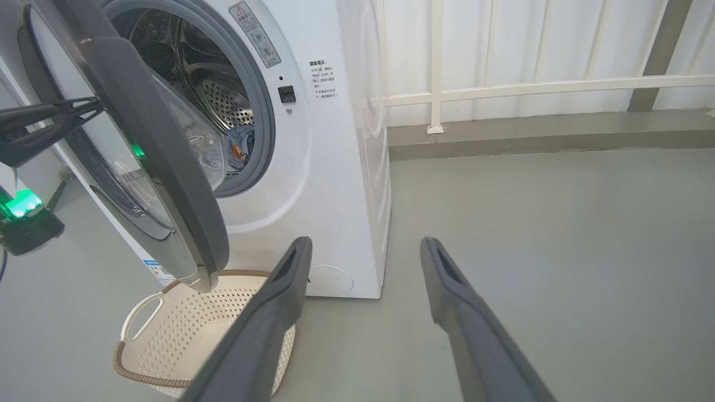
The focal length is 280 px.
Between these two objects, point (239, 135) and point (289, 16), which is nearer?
point (289, 16)

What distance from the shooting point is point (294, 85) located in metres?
0.369

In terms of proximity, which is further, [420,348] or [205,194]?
[420,348]

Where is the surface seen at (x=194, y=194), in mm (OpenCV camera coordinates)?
(-135, -3, 226)

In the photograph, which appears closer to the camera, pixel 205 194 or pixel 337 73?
pixel 205 194

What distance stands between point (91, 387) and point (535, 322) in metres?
0.875

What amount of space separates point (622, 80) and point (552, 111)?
0.781 ft

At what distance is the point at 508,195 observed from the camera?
83.4cm

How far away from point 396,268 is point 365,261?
173 mm

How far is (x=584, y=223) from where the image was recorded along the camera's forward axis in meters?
0.674

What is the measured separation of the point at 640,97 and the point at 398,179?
101.4 centimetres

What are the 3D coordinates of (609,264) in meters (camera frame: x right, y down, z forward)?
(0.533, 0.141, 0.557)

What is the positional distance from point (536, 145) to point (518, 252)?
61.0 centimetres

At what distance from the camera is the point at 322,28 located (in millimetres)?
314

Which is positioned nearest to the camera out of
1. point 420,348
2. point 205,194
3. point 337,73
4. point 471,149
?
point 205,194

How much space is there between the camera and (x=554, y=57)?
3.210ft

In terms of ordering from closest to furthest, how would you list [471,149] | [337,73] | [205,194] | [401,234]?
[205,194]
[337,73]
[401,234]
[471,149]

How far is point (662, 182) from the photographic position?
2.508 ft

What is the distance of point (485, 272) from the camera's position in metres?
0.597

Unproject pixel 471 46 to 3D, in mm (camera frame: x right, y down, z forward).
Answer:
(430, -567, 1009)

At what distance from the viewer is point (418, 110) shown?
3.806ft

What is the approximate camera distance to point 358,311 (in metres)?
0.566

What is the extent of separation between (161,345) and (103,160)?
0.360 m
